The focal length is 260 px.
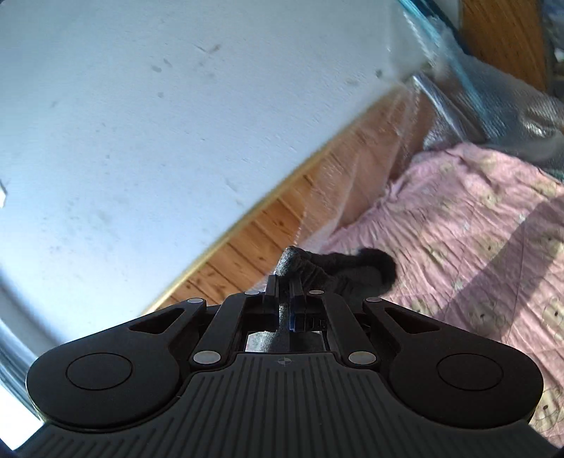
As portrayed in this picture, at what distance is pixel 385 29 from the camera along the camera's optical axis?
507 mm

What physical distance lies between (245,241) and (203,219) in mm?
123

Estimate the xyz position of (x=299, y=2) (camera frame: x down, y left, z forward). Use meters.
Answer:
(-0.547, -0.027, 0.466)

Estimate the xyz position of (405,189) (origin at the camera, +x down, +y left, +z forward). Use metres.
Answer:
(-0.099, -0.309, 0.642)

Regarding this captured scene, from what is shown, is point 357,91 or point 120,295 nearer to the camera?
point 357,91

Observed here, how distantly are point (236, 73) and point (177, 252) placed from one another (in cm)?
48.8

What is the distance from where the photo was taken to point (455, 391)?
0.041 metres

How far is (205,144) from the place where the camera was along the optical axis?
0.583 metres

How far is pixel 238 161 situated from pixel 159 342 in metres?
0.588

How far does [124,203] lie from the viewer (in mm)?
605

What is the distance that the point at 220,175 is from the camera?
61.8cm

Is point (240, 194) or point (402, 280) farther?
point (240, 194)

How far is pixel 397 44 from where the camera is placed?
0.524m

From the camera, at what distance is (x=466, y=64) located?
46.8 centimetres

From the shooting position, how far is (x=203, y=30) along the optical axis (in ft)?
1.537

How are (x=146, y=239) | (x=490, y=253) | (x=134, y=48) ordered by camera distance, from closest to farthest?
(x=490, y=253)
(x=134, y=48)
(x=146, y=239)

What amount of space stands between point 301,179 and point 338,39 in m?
0.373
